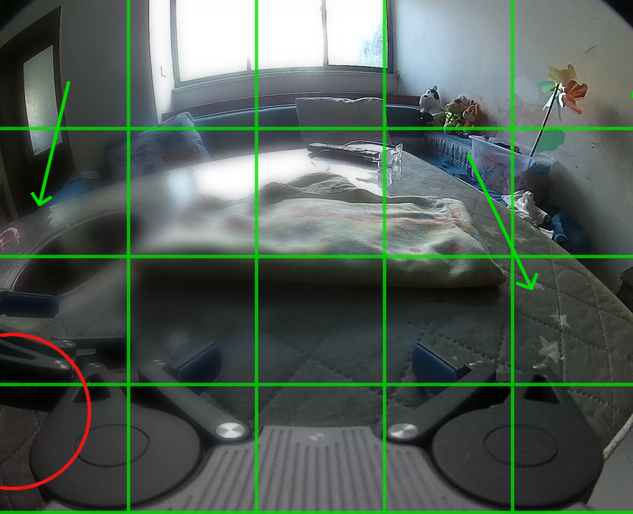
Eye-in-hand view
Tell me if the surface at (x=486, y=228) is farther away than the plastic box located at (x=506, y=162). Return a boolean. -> false
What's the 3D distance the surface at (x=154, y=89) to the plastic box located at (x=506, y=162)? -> Roughly 220.8cm.
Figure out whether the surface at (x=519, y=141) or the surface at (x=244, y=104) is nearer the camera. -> The surface at (x=519, y=141) is closer.
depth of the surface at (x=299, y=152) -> Roughly 60.5cm.
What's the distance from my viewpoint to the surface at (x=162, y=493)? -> 3.6cm from the camera.
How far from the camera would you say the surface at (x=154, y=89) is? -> Roughly 150.2cm.
